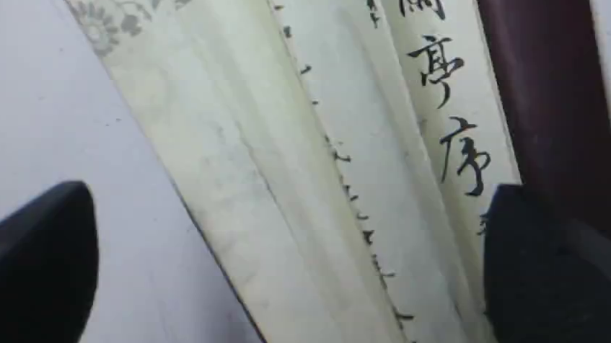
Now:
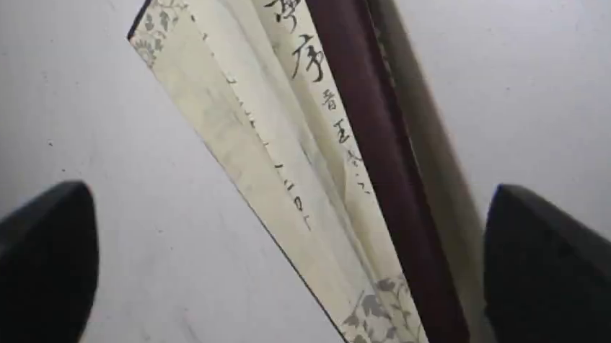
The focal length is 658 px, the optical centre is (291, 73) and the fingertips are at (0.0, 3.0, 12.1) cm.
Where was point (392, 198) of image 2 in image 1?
out of view
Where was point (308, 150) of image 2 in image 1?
[464, 307]
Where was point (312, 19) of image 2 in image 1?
[503, 109]
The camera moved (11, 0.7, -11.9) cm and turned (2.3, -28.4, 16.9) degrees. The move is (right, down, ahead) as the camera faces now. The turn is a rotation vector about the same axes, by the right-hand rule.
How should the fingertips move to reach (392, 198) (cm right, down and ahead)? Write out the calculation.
Same point in image 1: out of view, so can't triangulate
Depth ≈ 20.3 cm
Right of the camera = (x - centre x) · depth / focal length = (392 - 291) · 20.3 / 658 = 3.1 cm
Down from the camera = (y - centre y) · depth / focal length = (198 - 73) · 20.3 / 658 = 3.9 cm
Offset = (right, down, depth) - fingertips = (3.1, 3.9, 20.3) - (0.0, 3.0, 12.1) = (3.1, 0.9, 8.2) cm
If I closed now, would that point be between the fingertips? no
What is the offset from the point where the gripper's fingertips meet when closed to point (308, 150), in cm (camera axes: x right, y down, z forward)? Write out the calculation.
Same point in image 1: (464, 307)
Lens distortion: small
Without the rotation = (464, 307) rotated by (-2.3, 28.4, -16.9) degrees = (1014, 285)
Parallax in x = 1014 - 308 = 706 px
Pixels from centre = 1014 - 291 = 723 px
Depth = (focal length · move right - pixels from centre · move ahead) / parallax = (658 · 11 - 723 · (-11.9)) / 706 = (7238 - (-8603.7)) / 706 = 15841.7 / 706 = 22.4 cm
Right of the camera = (x - centre x) · depth / focal length = (308 - 291) · 22.4 / 658 = 0.6 cm
Down from the camera = (y - centre y) · depth / focal length = (150 - 73) · 22.4 / 658 = 2.6 cm
Offset = (right, down, depth) - fingertips = (0.6, 2.6, 22.4) - (0.0, 3.0, 12.1) = (0.6, -0.4, 10.3) cm
If I closed now, would that point be between the fingertips? no
